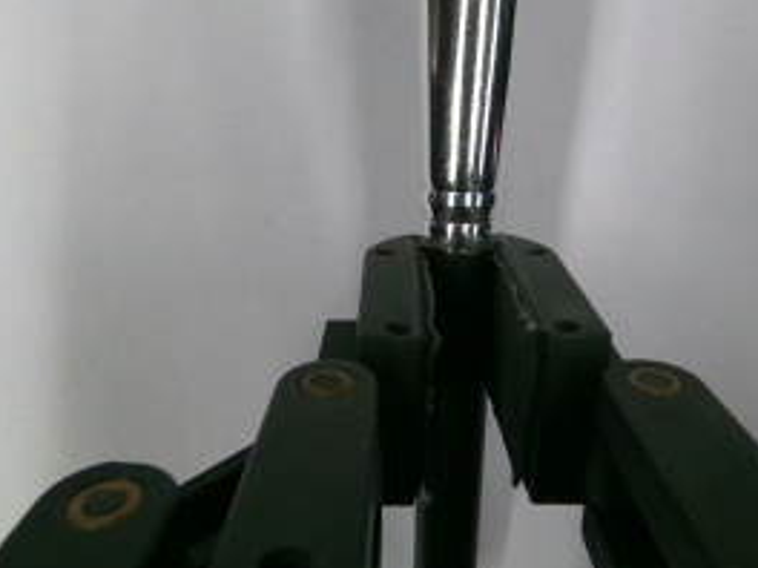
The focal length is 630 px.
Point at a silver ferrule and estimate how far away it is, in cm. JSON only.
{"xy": [478, 96], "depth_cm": 9.1}
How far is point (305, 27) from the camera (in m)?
0.123
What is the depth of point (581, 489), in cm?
8.2
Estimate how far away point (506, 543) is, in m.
0.131
